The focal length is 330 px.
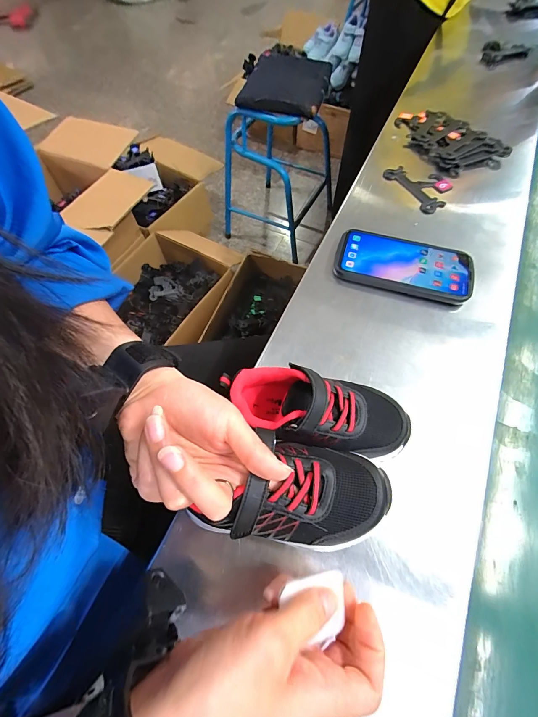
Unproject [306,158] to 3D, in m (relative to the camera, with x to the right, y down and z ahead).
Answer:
(0.186, -0.998, 1.625)

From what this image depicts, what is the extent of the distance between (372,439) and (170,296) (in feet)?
2.874

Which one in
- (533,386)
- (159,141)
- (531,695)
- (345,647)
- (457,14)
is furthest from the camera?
(159,141)

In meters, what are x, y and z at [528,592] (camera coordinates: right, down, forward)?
(0.222, 0.201, 0.279)

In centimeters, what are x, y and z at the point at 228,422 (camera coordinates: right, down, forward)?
(-2.7, 4.3, 21.6)

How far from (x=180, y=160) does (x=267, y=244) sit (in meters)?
0.461

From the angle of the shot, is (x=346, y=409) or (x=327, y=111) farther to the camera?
(x=327, y=111)

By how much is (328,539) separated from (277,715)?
0.302ft

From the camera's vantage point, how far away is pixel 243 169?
157.4 cm

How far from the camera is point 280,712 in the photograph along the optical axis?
0.155 m

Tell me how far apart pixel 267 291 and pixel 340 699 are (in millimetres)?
1011

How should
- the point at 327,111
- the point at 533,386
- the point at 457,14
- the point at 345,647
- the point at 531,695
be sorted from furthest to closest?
the point at 327,111 → the point at 457,14 → the point at 533,386 → the point at 531,695 → the point at 345,647

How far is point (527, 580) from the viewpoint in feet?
0.927

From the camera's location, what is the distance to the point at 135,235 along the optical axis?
1.082 metres

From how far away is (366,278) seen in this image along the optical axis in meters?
0.391

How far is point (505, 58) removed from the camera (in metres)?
0.654

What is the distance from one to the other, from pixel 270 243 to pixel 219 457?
1.274 meters

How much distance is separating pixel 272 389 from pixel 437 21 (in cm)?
96.1

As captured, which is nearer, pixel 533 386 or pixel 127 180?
pixel 533 386

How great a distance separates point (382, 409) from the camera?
288 millimetres

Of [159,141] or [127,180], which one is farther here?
[159,141]

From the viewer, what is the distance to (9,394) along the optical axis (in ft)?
0.609

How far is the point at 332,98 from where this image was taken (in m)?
1.480
